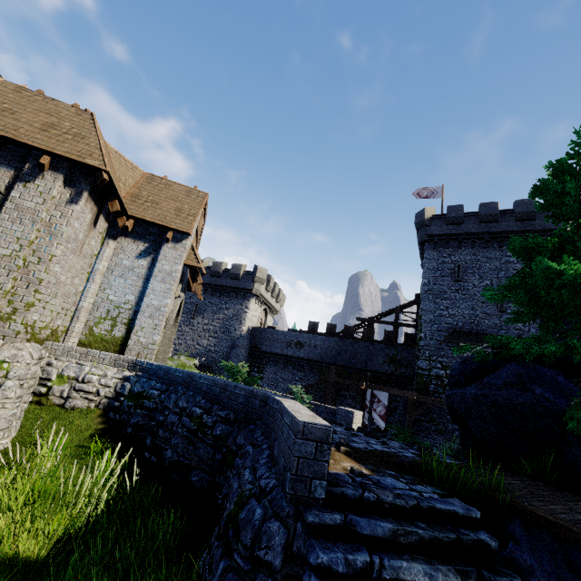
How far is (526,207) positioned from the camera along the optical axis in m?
23.8

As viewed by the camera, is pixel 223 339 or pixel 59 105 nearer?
pixel 59 105

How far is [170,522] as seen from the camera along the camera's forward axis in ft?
16.4

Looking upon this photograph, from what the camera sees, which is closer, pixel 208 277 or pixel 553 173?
pixel 553 173

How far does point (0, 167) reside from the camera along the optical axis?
8453mm

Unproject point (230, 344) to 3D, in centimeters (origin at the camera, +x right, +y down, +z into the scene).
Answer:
(-666, 596, 3203)

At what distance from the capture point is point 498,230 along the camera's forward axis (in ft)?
80.9

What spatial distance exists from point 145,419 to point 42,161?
25.7 feet

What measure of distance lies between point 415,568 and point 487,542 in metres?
1.07

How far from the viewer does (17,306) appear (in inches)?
311

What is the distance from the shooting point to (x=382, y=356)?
27641 mm

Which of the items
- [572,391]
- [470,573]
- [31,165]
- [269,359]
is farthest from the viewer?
[269,359]

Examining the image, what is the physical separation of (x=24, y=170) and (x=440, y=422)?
88.9 ft

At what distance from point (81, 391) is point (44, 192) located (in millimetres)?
5891

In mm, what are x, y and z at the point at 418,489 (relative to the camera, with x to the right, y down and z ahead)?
(1723, 2673, 3896)

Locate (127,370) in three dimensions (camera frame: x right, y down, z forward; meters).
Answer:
(-5.23, 2.58, 9.33)

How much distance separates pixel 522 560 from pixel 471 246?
26783 millimetres

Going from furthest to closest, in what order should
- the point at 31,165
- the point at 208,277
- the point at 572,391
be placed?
the point at 208,277 > the point at 31,165 > the point at 572,391

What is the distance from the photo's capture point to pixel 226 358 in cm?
3161

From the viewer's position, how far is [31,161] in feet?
28.0

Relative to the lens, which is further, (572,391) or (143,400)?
(143,400)

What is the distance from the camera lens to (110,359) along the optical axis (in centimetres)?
945

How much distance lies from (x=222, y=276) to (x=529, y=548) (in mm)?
33054
